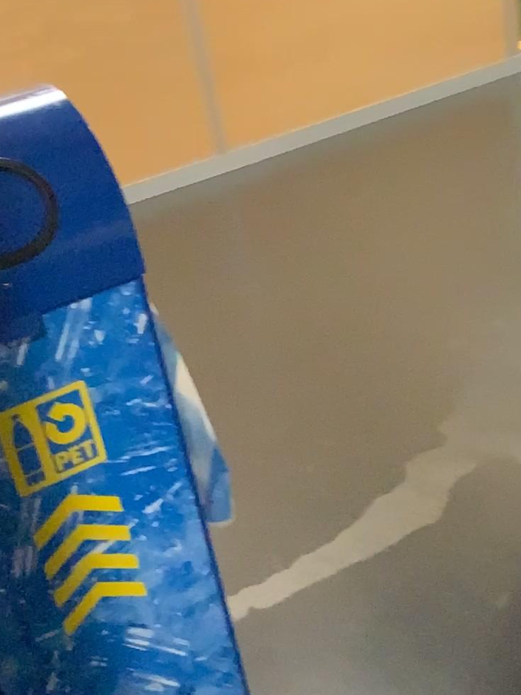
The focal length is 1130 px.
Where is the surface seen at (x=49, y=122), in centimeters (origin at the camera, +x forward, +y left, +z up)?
(149, 27, 29)

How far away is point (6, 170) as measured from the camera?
1.43m

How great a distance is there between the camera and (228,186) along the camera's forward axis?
458 centimetres

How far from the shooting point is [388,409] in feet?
9.12

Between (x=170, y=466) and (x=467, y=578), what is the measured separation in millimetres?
754

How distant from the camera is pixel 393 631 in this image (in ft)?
6.71

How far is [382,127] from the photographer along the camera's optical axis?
16.4 ft

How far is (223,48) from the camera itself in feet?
15.6

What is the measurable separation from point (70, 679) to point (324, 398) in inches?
52.1

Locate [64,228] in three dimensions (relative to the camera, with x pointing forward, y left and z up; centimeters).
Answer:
(146, 25, 15)

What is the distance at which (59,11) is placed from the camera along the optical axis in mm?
4358

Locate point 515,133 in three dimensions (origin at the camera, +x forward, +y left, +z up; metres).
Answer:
(4.59, -1.04, 0.88)

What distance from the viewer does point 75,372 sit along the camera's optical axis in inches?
60.3

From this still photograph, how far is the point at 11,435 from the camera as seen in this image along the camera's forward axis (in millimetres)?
1510
